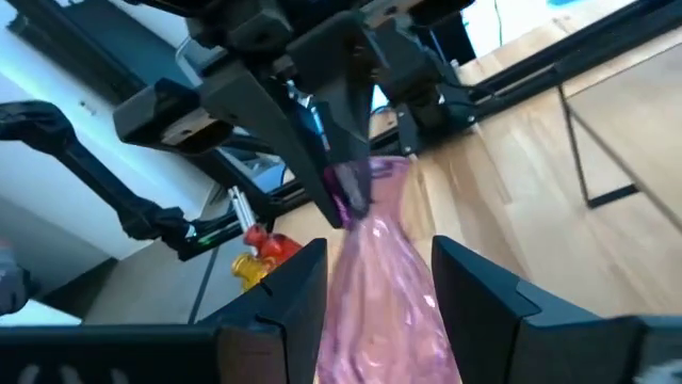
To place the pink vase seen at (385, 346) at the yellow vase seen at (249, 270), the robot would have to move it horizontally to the left in the image.
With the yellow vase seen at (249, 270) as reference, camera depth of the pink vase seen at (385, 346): closer.
